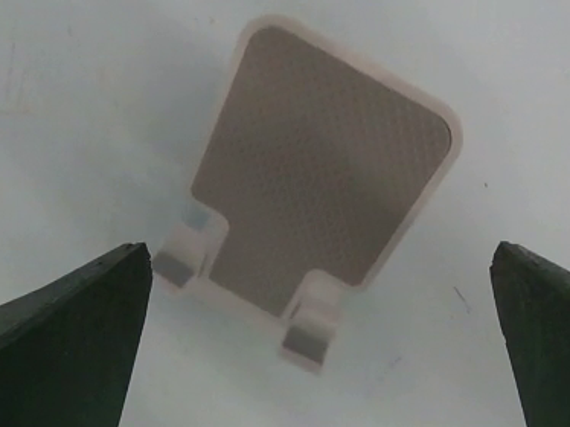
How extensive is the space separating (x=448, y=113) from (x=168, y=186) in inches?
6.17

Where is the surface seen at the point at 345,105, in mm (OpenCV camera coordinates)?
(16, -28, 156)

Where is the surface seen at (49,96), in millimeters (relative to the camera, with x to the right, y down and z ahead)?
(-107, -53, 277)

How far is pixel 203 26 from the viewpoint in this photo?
0.895ft

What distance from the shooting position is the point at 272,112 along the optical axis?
0.524 ft

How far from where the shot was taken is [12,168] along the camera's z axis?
0.912 ft

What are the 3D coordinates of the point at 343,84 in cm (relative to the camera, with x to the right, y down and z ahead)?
(1.5, -3.3, 15.3)

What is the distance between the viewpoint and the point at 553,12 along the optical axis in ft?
0.86

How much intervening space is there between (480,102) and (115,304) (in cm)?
19.6

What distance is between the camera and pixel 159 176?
273mm

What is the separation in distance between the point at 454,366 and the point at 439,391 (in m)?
0.01

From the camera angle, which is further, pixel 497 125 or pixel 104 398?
pixel 497 125

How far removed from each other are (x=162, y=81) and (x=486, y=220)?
16.0cm

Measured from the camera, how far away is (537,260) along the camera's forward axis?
0.13 meters

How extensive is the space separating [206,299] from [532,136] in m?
0.17

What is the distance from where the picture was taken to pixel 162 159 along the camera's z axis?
273 millimetres

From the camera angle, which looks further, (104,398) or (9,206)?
(9,206)

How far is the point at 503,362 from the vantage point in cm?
26.3

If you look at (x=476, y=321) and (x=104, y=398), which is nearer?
(x=104, y=398)

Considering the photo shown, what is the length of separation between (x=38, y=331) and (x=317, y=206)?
91 mm

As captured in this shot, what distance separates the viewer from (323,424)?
26.8 cm
